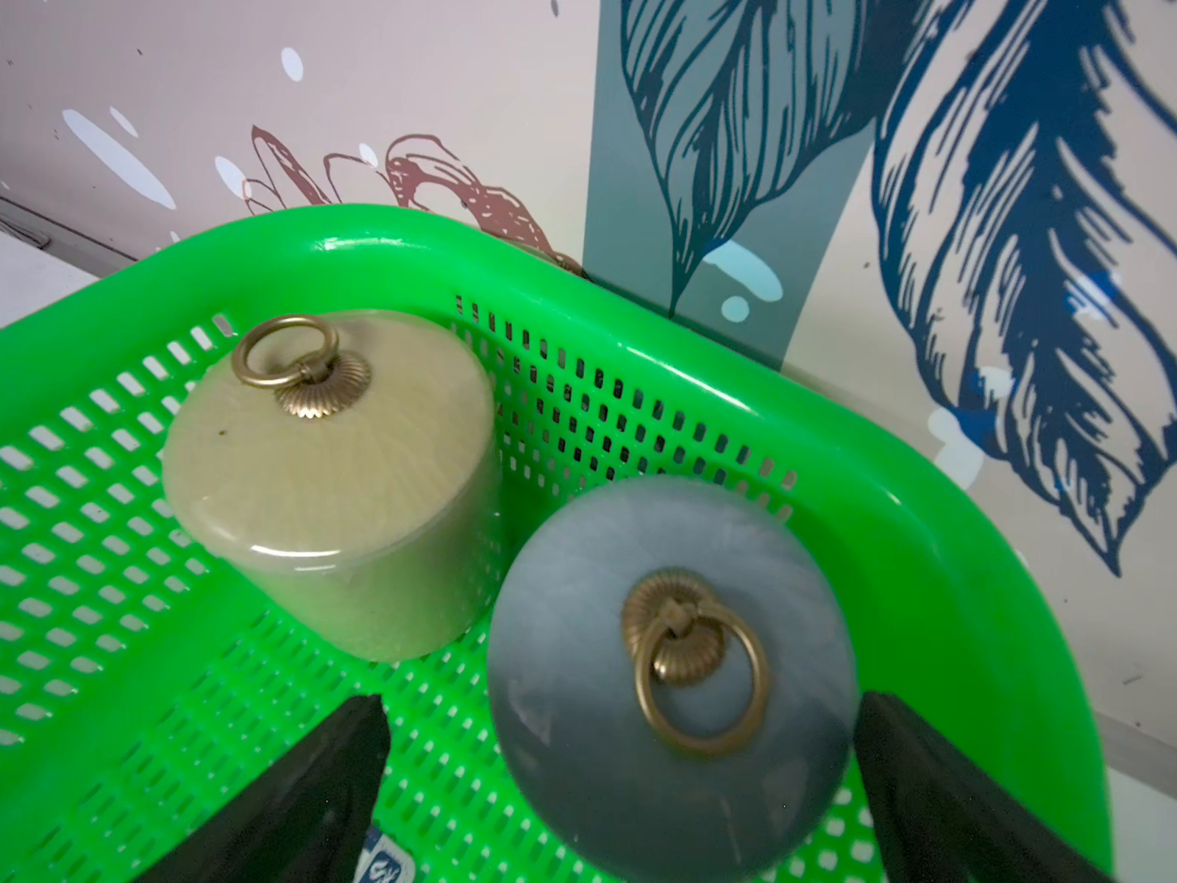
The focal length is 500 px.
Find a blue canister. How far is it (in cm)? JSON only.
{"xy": [670, 657], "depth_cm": 9.7}
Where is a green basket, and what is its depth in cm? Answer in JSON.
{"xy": [116, 682], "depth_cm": 16.2}
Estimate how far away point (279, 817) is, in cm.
6.9
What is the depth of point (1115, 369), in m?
0.15
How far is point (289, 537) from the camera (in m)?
0.11
